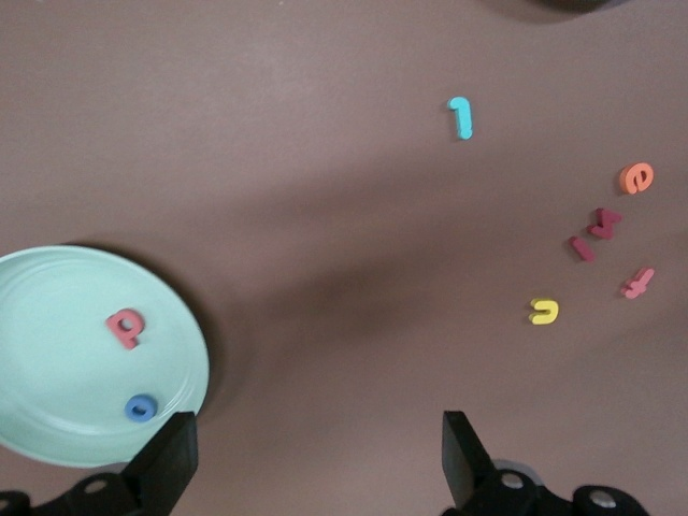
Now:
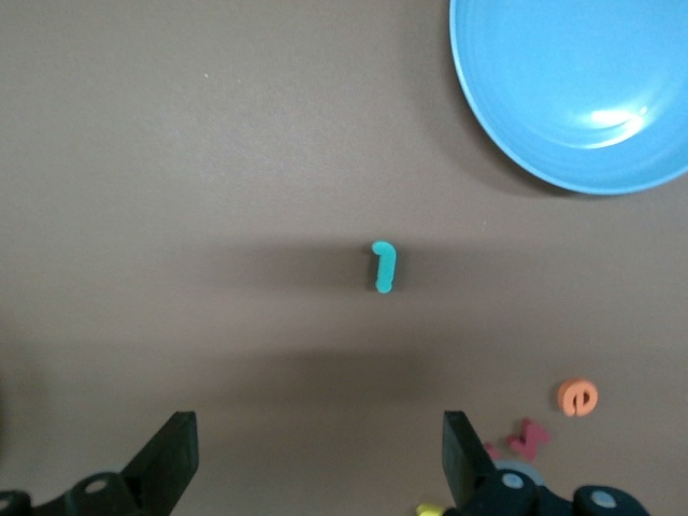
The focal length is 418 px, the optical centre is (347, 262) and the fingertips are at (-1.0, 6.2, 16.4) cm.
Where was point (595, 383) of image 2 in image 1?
[648, 161]
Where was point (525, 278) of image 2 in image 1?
[573, 93]
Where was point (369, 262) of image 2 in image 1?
[449, 118]
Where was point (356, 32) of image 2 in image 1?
out of view
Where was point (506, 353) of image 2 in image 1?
[572, 159]
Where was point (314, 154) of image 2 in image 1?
[384, 42]
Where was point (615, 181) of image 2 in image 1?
out of view
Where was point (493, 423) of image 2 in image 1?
[574, 220]
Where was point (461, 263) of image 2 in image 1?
[521, 96]
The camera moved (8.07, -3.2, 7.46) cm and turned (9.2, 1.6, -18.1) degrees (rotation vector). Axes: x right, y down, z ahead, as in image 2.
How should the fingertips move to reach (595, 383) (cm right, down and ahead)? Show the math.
In image 1: (648, 161)
Lens distortion: small
Corrected for the turn = (648, 161) rotated by (-9.2, -1.6, 18.1) degrees = (634, 323)
Disparity in y = 323 - 383 = -60 px
Pixels from centre = 323 - 262 = 61 px
Depth = (focal length * move down - pixels from centre * move ahead) / disparity = (418 * (-3.2) - 61 * 7.46) / (-60) = (-1337.6 - 455.06) / (-60) = -1792.66 / (-60) = 29.9 cm
Right of the camera: about 17.9 cm
Down from the camera: about 8.8 cm
From the fingertips = (right, down, depth) - fingertips = (17.9, 8.8, 29.9) - (-1.0, 6.2, 16.4) = (18.9, 2.6, 13.5) cm
If I closed now, would that point be between the fingertips? no
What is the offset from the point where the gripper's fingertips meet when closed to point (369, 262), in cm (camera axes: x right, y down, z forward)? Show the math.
In image 1: (449, 118)
Lens distortion: small
Corrected for the turn = (449, 118) rotated by (-9.2, -1.6, 18.1) degrees = (461, 224)
Disparity in x = 461 - 369 = 92 px
Pixels from centre = 461 - 347 = 114 px
Depth = (focal length * move right - pixels from centre * move ahead) / disparity = (418 * 8.07 - 114 * 7.46) / 92 = (3373.26 - 850.44) / 92 = 2522.82 / 92 = 27.4 cm
Right of the camera = (x - centre x) * depth / focal length = (369 - 347) * 27.4 / 418 = 1.4 cm
Down from the camera = (y - centre y) * depth / focal length = (262 - 262) * 27.4 / 418 = 0.0 cm
From the fingertips = (right, down, depth) - fingertips = (1.4, 0.0, 27.4) - (-1.0, 6.2, 16.4) = (2.4, -6.2, 11.0) cm
If I closed now, would that point be between the fingertips? no
